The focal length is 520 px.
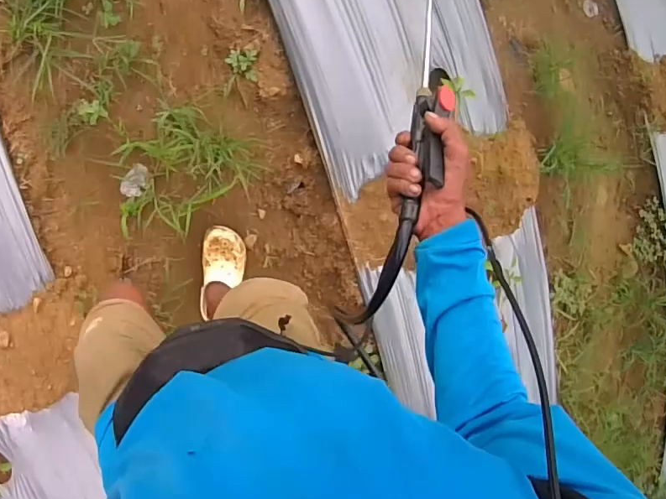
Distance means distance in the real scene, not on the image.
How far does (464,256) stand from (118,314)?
0.502 metres

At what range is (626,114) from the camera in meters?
1.689

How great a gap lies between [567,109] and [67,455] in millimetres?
1845

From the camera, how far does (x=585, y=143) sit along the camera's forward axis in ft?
5.580

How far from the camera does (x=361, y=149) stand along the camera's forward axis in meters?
1.249

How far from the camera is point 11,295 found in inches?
42.01

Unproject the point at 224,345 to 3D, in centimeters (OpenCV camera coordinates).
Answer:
(-11.9, 10.9, 56.5)

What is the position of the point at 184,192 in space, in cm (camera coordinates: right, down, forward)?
(-37.5, -14.3, 126.0)

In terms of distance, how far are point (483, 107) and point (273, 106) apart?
0.565 metres

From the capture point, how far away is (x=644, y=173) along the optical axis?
1761 mm

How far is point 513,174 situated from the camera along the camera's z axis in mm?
1369

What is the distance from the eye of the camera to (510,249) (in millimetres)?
1351

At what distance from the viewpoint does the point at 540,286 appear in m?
1.515

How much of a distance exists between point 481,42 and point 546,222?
0.641 m

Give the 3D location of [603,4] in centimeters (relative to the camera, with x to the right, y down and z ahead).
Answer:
(109.0, -86.6, 160.3)

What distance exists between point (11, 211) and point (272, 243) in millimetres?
683

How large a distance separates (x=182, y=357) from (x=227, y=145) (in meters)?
0.805

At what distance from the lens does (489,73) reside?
134.7 cm
